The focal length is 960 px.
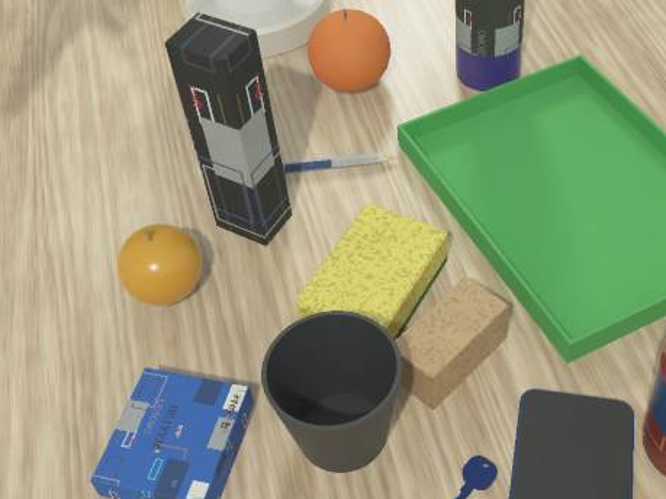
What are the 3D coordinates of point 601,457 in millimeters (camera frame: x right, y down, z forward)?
(171, 132, 606)

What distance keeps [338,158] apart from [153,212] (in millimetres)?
161

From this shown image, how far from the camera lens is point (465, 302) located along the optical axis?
657mm

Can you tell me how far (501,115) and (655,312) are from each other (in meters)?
0.24

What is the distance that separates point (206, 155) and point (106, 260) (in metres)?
0.13

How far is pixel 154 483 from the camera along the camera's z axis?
1.995 feet

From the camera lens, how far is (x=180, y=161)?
83.8cm

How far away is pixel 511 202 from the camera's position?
2.503 ft

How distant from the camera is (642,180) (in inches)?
30.07

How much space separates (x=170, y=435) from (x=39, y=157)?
0.34 m

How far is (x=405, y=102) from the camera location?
0.86 m

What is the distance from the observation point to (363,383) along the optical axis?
65.0 centimetres

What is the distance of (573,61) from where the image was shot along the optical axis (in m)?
0.84

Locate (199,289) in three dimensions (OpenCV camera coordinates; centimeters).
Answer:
(-10.2, 3.0, 74.2)

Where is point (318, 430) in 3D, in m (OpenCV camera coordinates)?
(-0.008, 0.105, 0.563)

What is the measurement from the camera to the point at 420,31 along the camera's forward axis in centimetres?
92.6
